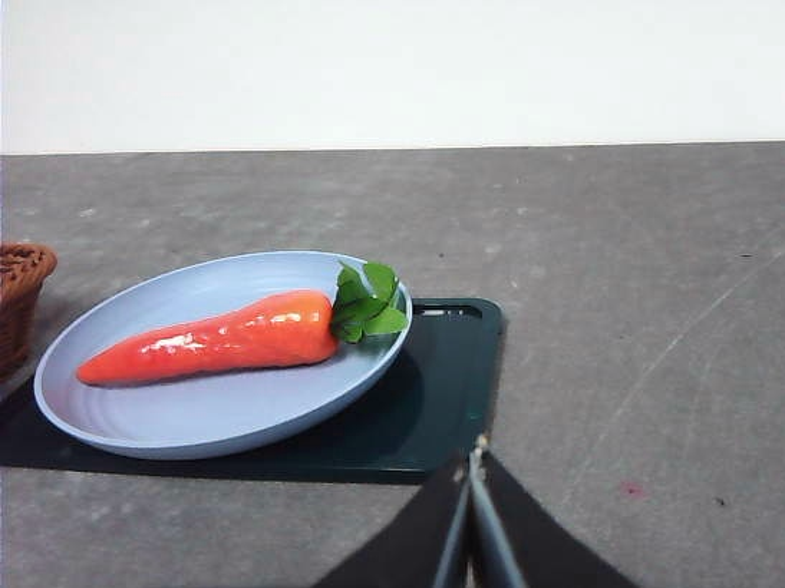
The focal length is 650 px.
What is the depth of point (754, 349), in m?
0.37
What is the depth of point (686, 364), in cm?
36.5
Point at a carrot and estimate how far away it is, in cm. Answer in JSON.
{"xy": [292, 329], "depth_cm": 34.6}
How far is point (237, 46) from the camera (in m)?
0.71
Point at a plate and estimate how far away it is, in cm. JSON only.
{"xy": [234, 412], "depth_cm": 33.9}
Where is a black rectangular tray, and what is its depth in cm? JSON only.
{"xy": [425, 412], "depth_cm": 33.4}
